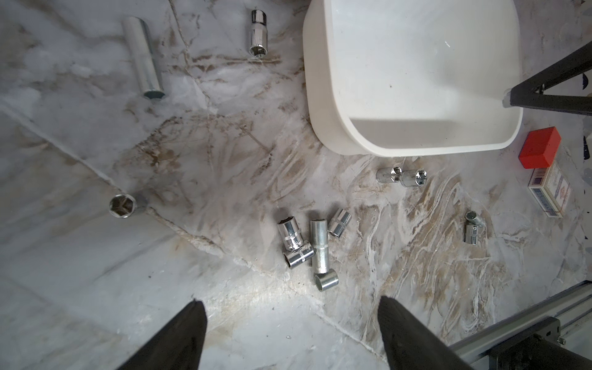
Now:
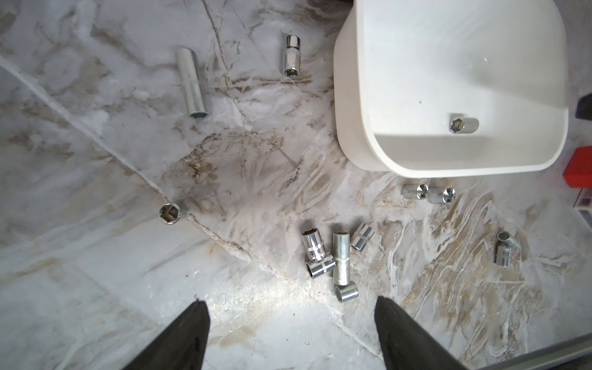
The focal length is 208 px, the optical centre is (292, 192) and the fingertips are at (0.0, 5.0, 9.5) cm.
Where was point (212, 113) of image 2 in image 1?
[171, 93]
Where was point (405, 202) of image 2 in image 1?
[380, 186]
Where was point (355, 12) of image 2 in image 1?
out of view
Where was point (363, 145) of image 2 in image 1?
[337, 128]
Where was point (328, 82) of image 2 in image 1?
[298, 64]
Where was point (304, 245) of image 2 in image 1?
[280, 235]
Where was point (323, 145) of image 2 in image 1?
[296, 130]
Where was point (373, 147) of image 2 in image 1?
[348, 129]
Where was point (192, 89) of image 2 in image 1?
[143, 64]
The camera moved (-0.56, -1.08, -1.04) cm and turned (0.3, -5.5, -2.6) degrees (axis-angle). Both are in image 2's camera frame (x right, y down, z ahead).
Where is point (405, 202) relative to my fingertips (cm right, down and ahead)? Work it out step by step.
Match in image 1: (380, 186)
Lens distortion: small, but non-square pixels can throw off triangulation
Estimated depth ~ 24.1 cm
Right of the camera = (x - centre x) * depth / focal length = (405 - 292) * 24.1 / 208 = 13.1 cm
Down from the camera = (y - centre y) * depth / focal length = (202 - 192) * 24.1 / 208 = 1.2 cm
From the fingertips = (right, down, depth) - fingertips = (13.1, 1.2, 24.1) - (0.0, 5.0, 9.5) = (13.1, -3.8, 14.6) cm
Would the fingertips close on that exact spot? no
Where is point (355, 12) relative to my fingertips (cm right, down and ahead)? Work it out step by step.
Match in image 1: out of view, so can't triangulate
Estimated depth ~ 15.0 cm
Right of the camera ~ 4.5 cm
Down from the camera ~ -12.2 cm
From the fingertips = (right, down, depth) - fingertips = (4.5, -12.2, 15.0) - (0.0, 5.0, 9.5) = (4.5, -17.2, 5.5) cm
Would the fingertips close on that exact spot? no
